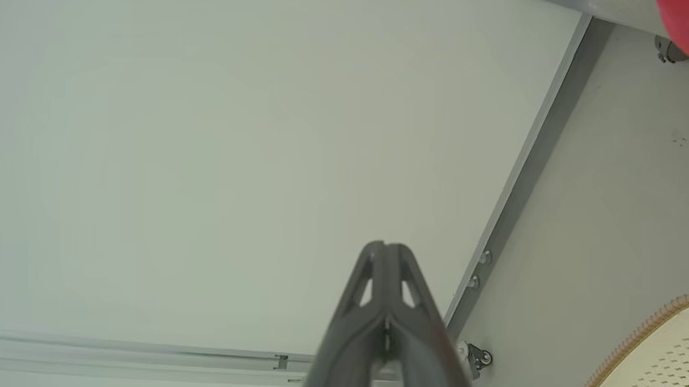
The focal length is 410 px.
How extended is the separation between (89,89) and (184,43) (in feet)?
0.621

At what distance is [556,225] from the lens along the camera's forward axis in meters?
0.774

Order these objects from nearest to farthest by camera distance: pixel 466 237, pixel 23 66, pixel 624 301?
1. pixel 624 301
2. pixel 23 66
3. pixel 466 237

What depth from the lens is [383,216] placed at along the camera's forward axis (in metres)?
0.880

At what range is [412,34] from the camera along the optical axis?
698 mm

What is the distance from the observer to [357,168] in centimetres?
82.0

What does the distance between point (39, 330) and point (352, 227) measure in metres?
0.829

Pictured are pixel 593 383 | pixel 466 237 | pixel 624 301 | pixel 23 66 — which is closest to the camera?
pixel 593 383

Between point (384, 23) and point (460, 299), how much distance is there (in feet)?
2.253

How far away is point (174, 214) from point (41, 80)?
319 mm

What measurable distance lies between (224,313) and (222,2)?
0.698 m

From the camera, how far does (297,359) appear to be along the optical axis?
3.596 feet

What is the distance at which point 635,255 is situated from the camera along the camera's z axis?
576 millimetres

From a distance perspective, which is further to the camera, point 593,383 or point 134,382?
point 134,382

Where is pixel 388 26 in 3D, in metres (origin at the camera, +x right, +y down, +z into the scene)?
(0.075, -0.277, 0.691)

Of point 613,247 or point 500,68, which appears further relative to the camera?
point 500,68

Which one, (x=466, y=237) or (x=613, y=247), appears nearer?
(x=613, y=247)

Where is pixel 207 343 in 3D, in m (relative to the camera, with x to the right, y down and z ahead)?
(-0.356, 0.393, 1.063)

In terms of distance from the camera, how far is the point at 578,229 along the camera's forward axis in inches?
27.77

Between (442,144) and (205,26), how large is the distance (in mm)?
465

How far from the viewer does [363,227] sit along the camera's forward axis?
895mm

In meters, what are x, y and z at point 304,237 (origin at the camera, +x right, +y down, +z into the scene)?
(-0.086, 0.097, 0.902)

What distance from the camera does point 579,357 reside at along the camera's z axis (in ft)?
2.141
